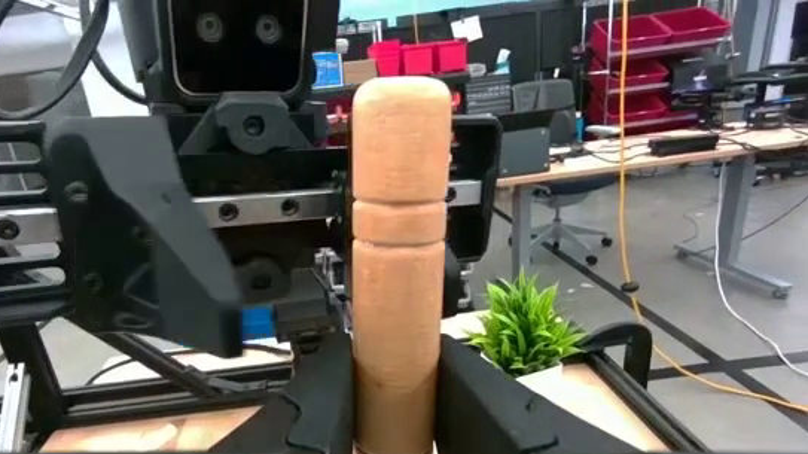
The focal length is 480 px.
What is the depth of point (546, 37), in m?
4.38
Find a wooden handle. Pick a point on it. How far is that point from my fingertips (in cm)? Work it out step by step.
Where the fingertips would meet: pixel (386, 351), depth ≈ 10.9 cm
Wooden handle: pixel (402, 104), depth ≈ 8.0 cm
Forward = object depth - fingertip depth = 8.0 - 10.9 = -2.9 cm
Right of the fingertips ≈ 0.0 cm
Down from the fingertips ≈ -4.6 cm
Straight-line distance = sqrt(forward^2 + right^2 + down^2) = sqrt((-2.9)^2 + 0.0^2 + (-4.6)^2) = 5.4 cm
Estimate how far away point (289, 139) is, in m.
0.16
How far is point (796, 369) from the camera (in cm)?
187.4
